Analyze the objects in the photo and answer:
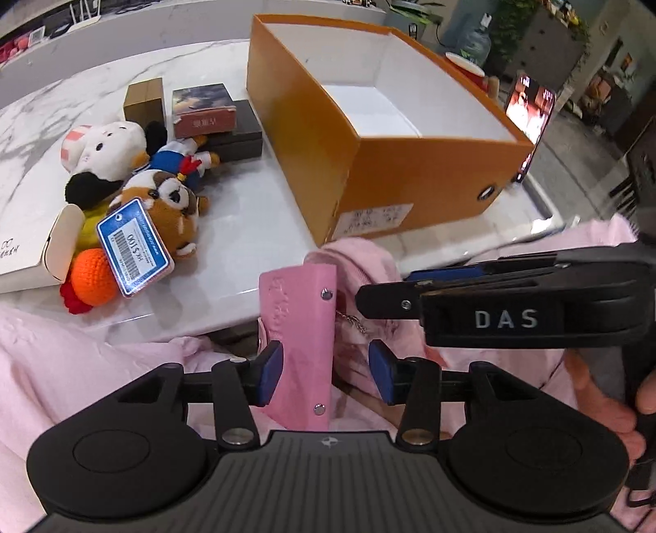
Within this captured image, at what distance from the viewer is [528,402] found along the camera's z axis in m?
0.06

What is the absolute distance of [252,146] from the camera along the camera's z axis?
26.6cm

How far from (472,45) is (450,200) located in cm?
231.6

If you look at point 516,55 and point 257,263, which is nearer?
point 257,263

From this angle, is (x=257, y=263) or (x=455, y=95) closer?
(x=257, y=263)

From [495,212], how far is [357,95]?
9.88 inches

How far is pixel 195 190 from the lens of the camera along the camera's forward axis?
0.808 ft

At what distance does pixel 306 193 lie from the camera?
9.31 inches

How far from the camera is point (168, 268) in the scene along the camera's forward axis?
0.536 ft

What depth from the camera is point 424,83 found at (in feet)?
1.04

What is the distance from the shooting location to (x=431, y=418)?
6.6 cm

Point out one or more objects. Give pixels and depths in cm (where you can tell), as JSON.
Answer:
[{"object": "pink snap case", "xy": [301, 328]}, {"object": "blue price tag", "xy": [133, 246], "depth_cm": 16.0}, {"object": "lit phone screen", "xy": [529, 111], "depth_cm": 27.9}, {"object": "marble table", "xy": [254, 230], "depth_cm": 24.0}, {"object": "white carton", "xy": [37, 250]}]

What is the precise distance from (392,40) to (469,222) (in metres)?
0.29

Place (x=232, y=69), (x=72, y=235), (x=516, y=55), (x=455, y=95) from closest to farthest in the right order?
(x=72, y=235) < (x=455, y=95) < (x=232, y=69) < (x=516, y=55)

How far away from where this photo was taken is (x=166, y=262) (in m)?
0.16

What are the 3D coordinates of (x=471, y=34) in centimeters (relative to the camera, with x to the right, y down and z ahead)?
(106.0, -177.8, 151.6)

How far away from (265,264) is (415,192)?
12.7 cm

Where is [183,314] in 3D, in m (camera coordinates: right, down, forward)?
(-0.101, 0.027, 0.194)
